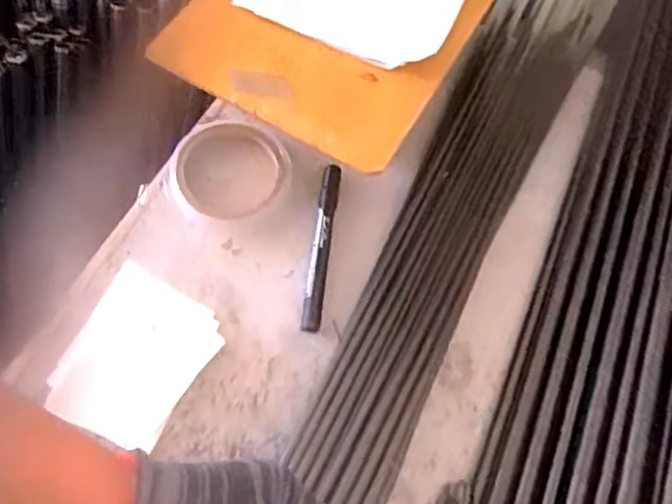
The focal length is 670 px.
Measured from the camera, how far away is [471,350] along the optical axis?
1.709ft

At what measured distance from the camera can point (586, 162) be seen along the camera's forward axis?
0.596m

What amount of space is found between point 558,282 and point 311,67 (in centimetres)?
25.3

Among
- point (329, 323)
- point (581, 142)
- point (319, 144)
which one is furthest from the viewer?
point (581, 142)

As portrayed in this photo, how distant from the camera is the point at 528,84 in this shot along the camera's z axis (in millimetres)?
615

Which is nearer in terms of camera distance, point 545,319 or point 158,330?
point 158,330

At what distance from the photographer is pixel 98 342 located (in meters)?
0.474

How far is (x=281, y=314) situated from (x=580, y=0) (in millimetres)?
434

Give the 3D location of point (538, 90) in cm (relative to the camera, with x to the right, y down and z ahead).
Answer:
(17.7, -14.5, 61.6)

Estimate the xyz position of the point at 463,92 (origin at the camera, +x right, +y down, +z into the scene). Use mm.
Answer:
(107, -138, 584)

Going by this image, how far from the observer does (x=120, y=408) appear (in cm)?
45.6

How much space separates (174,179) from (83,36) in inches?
10.99

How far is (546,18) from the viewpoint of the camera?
2.118ft

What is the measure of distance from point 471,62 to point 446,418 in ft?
0.997

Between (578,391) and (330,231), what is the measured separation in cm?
20.7

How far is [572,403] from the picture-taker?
51.9 centimetres

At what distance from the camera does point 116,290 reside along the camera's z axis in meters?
0.487

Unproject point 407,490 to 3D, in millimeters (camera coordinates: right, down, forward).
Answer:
(44, 157, 482)

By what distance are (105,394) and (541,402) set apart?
1.003 feet

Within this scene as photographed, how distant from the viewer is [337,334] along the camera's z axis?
1.659 ft

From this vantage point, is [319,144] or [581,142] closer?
[319,144]

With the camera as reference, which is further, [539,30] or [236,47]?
[539,30]

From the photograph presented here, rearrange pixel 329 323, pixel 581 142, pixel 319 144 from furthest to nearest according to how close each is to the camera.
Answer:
pixel 581 142, pixel 329 323, pixel 319 144
